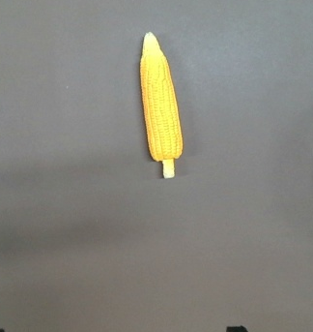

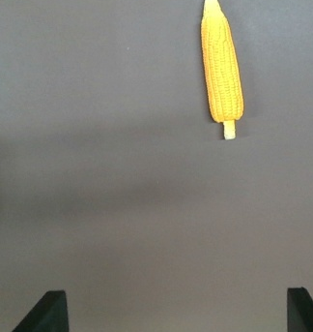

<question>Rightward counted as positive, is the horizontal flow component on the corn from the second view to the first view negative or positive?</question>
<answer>negative</answer>
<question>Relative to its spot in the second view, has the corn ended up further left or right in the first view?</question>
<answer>left</answer>
